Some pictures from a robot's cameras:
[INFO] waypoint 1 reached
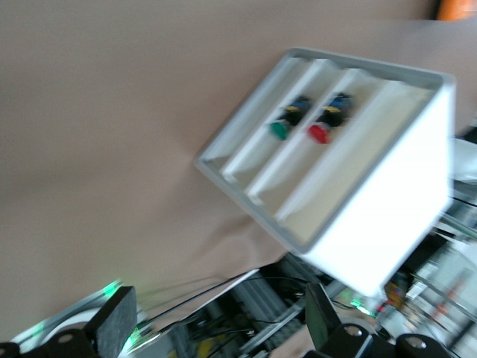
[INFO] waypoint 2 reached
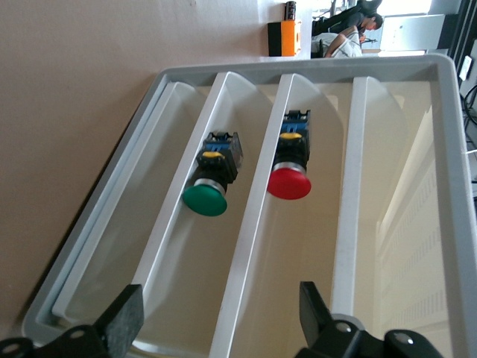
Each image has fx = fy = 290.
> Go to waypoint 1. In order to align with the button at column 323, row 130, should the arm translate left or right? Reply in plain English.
The side of the gripper that the button at column 323, row 130 is on is the right.
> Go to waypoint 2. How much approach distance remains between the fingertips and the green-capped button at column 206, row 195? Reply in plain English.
Along the gripper's pointing direction, the green-capped button at column 206, row 195 lies ahead of the fingertips by 7 centimeters.
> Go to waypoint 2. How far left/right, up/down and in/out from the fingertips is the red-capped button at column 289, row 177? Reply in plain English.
Reaching the red-capped button at column 289, row 177 means the fingers travel 5 centimeters to the right, 6 centimeters up and 5 centimeters forward.
